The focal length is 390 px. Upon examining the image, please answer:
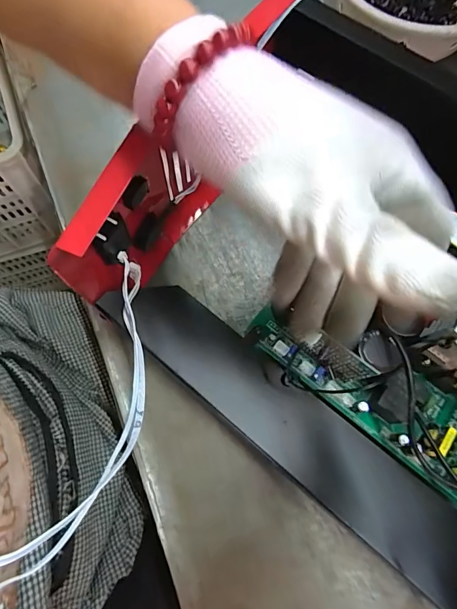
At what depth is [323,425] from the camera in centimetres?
34.2

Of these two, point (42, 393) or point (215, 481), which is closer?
point (215, 481)

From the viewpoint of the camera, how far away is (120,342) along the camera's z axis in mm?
332

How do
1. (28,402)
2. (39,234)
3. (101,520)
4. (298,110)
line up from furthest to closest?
(39,234) > (101,520) > (28,402) > (298,110)

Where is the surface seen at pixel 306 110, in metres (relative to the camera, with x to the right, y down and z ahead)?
(0.027, -0.070, 0.137)

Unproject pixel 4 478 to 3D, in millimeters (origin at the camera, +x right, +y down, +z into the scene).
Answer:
(-138, 105, 234)

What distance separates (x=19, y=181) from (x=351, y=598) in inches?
28.05

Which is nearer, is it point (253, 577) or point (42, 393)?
point (253, 577)

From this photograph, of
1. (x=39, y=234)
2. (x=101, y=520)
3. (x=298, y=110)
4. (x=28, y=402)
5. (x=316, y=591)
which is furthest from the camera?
(x=39, y=234)

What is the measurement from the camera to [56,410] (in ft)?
1.159

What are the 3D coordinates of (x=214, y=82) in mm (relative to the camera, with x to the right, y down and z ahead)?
(-5, -79, 132)

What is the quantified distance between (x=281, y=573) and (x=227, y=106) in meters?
0.310

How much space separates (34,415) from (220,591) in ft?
0.653

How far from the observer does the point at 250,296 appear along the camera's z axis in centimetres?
34.5

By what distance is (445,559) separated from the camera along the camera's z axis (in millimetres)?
272

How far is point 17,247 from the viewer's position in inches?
32.56

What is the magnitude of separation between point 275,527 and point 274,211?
0.831ft

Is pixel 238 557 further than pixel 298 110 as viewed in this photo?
Yes

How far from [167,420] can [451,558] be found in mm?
207

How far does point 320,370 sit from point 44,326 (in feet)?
0.991

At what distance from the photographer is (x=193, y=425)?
316 millimetres

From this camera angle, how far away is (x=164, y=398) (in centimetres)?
32.2

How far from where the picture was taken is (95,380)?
405 mm
